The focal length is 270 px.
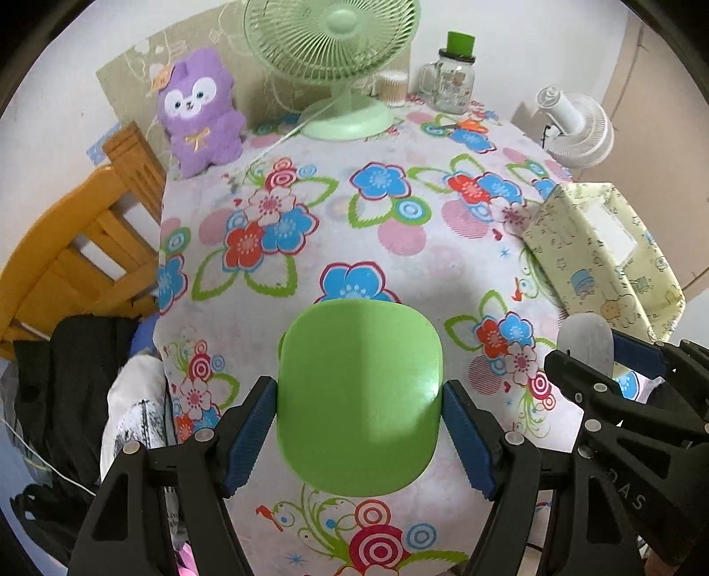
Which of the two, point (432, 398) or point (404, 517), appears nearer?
point (432, 398)

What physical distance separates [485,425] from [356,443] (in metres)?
0.053

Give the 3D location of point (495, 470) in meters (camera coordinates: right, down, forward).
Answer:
(0.039, 0.046, 0.060)

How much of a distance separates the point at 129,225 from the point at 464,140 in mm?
710

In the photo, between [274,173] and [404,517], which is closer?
[404,517]

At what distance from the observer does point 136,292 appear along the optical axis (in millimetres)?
555

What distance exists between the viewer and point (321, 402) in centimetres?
10.8

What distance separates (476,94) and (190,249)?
0.795m

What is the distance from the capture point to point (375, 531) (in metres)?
0.175

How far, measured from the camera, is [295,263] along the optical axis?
11.16 inches

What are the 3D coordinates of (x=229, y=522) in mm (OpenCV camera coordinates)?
(-31, 51, 45)

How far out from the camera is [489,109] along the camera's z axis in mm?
453

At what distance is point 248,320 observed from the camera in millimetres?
258

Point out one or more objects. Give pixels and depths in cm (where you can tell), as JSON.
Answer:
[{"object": "earbud case", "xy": [585, 344], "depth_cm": 10.9}, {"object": "flat green rounded case", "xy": [359, 395], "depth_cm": 10.8}, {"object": "wooden chair", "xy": [75, 248]}]

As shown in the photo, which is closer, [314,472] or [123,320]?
[314,472]

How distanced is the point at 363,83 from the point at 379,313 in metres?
0.575

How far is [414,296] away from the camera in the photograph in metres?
0.263

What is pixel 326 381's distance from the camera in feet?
0.361
